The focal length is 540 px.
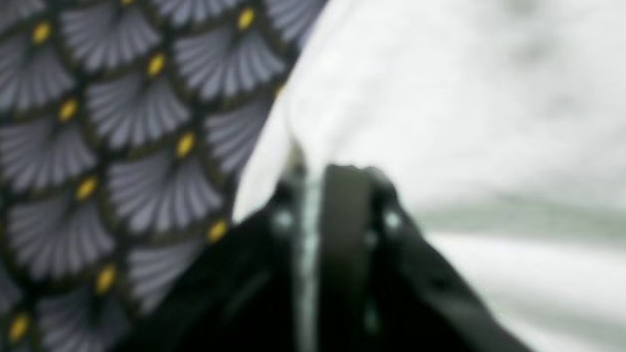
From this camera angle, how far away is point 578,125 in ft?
0.373

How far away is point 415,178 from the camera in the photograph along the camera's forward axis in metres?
0.116

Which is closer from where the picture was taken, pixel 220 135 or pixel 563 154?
pixel 563 154

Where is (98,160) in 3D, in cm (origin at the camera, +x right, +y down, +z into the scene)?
(-5.6, -0.4, 14.3)

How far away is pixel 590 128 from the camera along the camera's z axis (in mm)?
113

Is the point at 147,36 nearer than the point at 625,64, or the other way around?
the point at 625,64

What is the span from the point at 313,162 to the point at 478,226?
38 mm

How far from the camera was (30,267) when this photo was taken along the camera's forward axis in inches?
5.31

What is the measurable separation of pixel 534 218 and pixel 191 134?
84 mm

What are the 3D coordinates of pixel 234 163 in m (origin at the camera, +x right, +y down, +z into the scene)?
(-0.019, -0.003, 0.133)

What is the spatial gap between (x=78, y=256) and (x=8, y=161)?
3.8 centimetres

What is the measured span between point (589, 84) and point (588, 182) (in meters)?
0.023

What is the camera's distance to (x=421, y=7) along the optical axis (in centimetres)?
13.7

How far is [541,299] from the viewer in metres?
0.101

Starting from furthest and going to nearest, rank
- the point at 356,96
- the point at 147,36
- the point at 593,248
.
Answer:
the point at 147,36 → the point at 356,96 → the point at 593,248

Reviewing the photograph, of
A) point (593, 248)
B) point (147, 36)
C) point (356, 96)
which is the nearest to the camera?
point (593, 248)

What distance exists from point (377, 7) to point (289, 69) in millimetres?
26

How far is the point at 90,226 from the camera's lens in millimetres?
136

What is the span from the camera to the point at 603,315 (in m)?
0.098

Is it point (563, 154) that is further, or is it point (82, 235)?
point (82, 235)

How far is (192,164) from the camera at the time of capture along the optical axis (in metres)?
0.136

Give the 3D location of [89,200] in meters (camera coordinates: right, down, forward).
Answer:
(-0.057, 0.006, 0.139)
